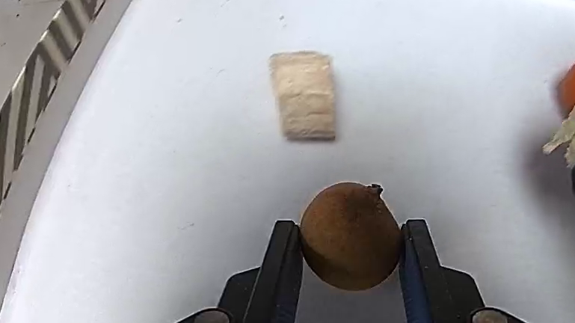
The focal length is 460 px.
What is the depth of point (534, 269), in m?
0.135
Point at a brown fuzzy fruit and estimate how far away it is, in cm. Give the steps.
Position in the image: (348, 226)
Edge pixels: (351, 182), (351, 290)
Size in pixels = 290 − 182 = 108 px
Actual size ≈ 2.7 cm
Distance from the camera = focal length × actual size / size in pixels = 460 × 2.7 / 108 = 11.5 cm
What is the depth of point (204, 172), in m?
0.149
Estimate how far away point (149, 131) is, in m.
0.155
